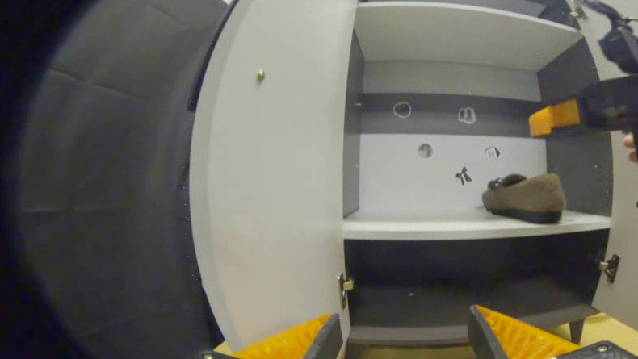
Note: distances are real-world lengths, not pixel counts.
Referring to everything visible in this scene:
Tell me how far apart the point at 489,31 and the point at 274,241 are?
1.934 feet

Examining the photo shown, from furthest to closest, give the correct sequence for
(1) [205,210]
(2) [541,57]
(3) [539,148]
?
(3) [539,148] → (2) [541,57] → (1) [205,210]

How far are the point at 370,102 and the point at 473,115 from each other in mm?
277

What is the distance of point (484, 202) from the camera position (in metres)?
0.455

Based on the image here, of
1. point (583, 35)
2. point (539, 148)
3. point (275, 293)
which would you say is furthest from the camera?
point (539, 148)

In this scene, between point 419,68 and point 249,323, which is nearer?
point 249,323

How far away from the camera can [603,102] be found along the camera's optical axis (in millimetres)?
91

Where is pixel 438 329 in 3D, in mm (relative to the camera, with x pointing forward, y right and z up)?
(318, 171, -280)

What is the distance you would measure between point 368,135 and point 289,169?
1.561ft

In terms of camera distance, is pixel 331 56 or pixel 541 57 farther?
pixel 541 57

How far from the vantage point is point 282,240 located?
19.5cm

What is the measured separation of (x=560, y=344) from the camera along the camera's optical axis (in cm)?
5.0

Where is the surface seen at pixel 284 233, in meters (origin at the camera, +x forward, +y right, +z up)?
(0.199, -0.029, -0.047)

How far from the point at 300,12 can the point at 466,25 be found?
1.353 ft

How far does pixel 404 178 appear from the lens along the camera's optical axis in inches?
24.25

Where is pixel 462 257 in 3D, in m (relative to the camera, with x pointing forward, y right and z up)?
(0.520, 0.332, -0.218)

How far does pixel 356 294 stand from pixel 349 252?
15.0cm

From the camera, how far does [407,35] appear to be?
1.560 ft

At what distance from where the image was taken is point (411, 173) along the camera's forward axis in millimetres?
610

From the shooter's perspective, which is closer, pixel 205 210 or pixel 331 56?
pixel 205 210

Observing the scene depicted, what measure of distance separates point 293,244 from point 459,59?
25.70 inches

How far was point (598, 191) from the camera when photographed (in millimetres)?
264

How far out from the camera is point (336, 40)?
0.303 meters
